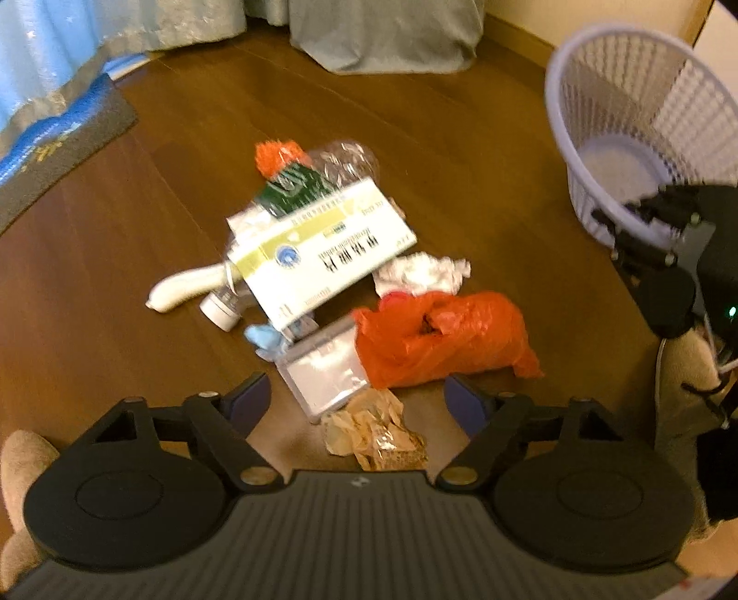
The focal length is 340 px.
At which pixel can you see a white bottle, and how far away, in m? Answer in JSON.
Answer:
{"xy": [185, 286], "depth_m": 0.290}

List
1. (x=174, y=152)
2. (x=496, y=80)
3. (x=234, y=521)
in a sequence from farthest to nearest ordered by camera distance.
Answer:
(x=496, y=80) → (x=174, y=152) → (x=234, y=521)

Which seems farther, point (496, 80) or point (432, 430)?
point (496, 80)

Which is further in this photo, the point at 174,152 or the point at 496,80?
the point at 496,80

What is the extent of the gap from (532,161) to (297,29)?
1.497 ft

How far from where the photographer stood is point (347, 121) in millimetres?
435

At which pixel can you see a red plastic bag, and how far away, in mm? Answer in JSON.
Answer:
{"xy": [438, 342], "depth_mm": 255}

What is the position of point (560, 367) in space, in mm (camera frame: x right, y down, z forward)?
(190, 68, 295)

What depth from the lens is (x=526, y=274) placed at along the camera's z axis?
1.117 ft

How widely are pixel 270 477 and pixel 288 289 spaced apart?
0.684 feet

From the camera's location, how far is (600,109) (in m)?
0.307

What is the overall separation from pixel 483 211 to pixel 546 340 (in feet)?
0.535

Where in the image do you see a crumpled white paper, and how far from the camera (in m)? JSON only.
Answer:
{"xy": [420, 273], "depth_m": 0.287}

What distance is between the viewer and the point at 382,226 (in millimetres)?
291

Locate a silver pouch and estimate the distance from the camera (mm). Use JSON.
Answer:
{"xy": [323, 369], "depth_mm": 268}

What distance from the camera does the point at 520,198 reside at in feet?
1.292

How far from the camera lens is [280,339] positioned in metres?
0.261

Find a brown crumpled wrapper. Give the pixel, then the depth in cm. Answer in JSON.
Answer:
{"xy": [374, 434], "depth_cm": 23.9}

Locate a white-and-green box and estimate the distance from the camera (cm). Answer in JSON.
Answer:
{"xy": [323, 249], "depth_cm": 27.5}

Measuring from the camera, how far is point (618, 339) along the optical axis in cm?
31.4

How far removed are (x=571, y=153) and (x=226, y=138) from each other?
1.340 feet

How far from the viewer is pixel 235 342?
0.285 meters

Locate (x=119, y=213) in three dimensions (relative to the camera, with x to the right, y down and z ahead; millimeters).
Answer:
(-305, -104, 341)
